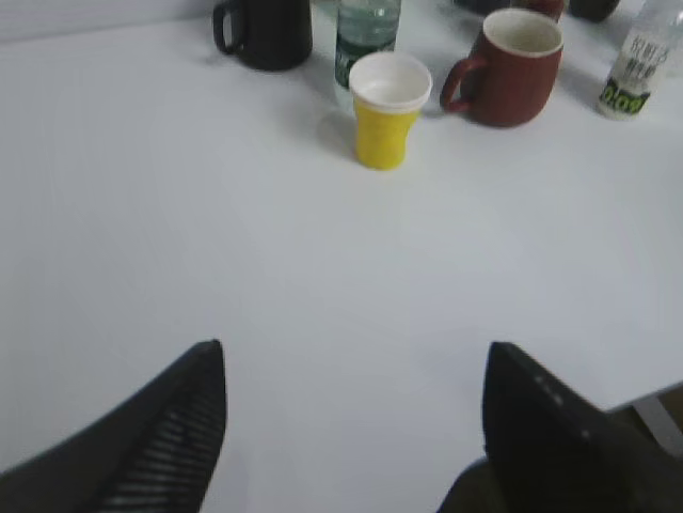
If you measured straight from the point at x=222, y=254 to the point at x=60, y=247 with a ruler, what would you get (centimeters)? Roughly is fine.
Roughly 13 cm

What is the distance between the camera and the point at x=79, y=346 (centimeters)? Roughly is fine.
Roughly 37 cm

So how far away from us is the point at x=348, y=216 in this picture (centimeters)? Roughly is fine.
Roughly 46 cm

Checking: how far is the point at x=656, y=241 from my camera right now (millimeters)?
Roughly 455 mm

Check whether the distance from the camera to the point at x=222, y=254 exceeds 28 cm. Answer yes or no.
Yes

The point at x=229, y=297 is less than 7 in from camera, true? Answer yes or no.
No

